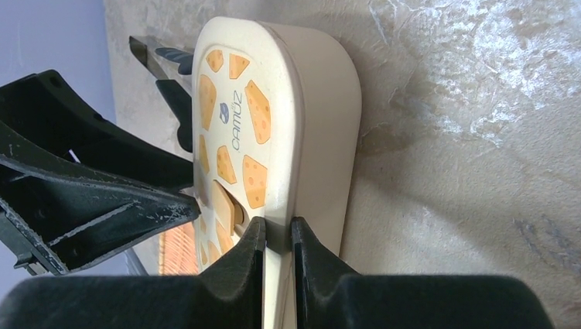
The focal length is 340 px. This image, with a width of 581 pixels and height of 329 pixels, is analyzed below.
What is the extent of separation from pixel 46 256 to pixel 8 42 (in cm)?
46.3

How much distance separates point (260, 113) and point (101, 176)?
97mm

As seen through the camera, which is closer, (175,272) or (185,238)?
(185,238)

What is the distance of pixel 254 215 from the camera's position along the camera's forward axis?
14.2 centimetres

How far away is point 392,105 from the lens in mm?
152

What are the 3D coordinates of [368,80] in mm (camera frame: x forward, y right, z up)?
(160, 37, 40)

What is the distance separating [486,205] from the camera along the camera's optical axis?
12.8cm

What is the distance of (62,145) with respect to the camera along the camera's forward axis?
0.203 metres

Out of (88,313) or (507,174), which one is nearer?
(88,313)

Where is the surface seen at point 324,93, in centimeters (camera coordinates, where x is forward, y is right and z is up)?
(13.9, 1.4, 2.9)

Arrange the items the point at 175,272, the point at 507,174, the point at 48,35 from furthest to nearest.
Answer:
the point at 48,35
the point at 175,272
the point at 507,174

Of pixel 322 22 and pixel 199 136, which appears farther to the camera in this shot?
pixel 199 136

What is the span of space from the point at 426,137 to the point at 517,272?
0.200 feet

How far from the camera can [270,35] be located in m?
0.130

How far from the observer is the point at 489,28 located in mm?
117

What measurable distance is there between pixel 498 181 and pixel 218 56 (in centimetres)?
13.3

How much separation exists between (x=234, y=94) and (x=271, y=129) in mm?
35

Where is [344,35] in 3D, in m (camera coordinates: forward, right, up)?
(0.167, 0.027, 0.063)

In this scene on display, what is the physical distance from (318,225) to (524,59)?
0.339ft

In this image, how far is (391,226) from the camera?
0.540 ft

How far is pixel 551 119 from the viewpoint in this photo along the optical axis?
0.108 metres

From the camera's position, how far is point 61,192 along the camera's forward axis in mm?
174

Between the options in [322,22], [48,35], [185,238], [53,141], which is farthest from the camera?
[48,35]
